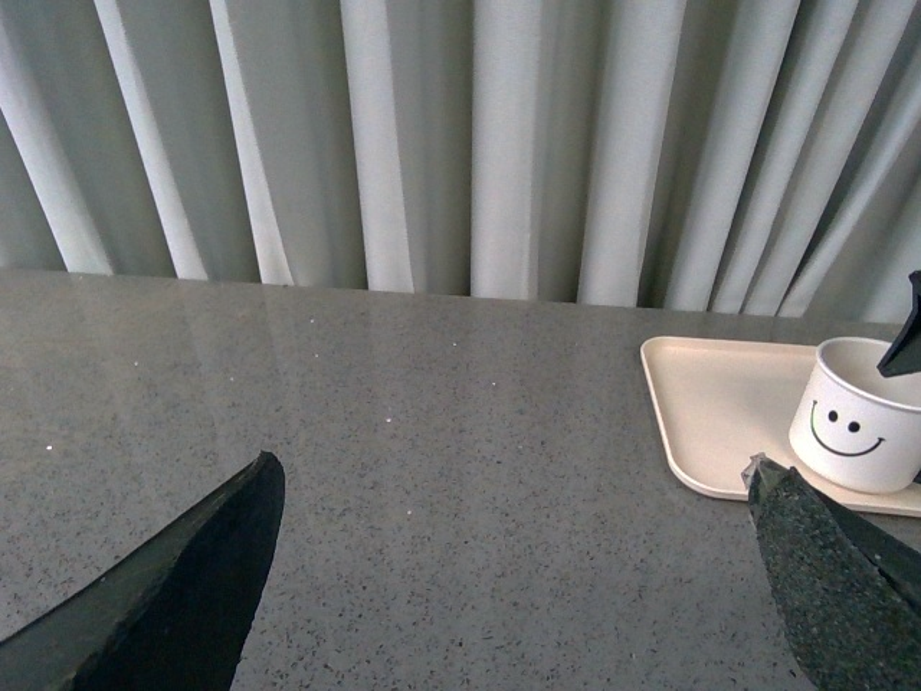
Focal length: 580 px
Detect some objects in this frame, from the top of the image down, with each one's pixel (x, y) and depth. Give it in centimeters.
- light gray curtain: [724, 156], 57.5 cm
- beige tray: [718, 403], 51.8 cm
- white smiley face mug: [858, 428], 39.8 cm

